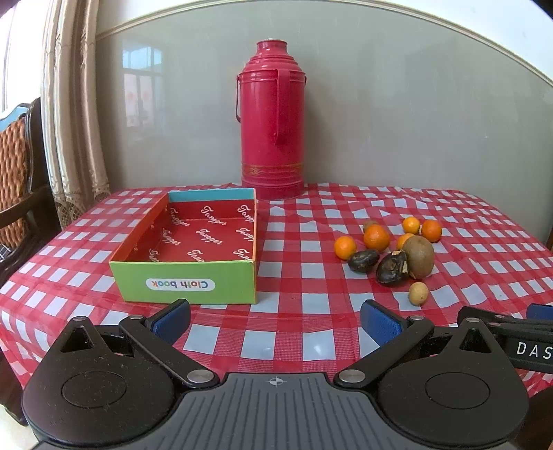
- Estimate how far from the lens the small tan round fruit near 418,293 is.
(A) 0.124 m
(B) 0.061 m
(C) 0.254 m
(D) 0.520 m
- (C)
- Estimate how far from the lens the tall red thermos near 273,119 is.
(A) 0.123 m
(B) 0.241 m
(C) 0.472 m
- (C)
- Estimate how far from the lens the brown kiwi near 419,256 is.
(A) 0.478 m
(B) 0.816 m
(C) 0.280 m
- (C)
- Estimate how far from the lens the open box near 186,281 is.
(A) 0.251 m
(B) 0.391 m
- (A)
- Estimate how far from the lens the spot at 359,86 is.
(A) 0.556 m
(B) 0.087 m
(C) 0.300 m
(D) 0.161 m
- (A)
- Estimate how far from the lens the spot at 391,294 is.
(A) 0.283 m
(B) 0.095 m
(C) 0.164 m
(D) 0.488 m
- (A)
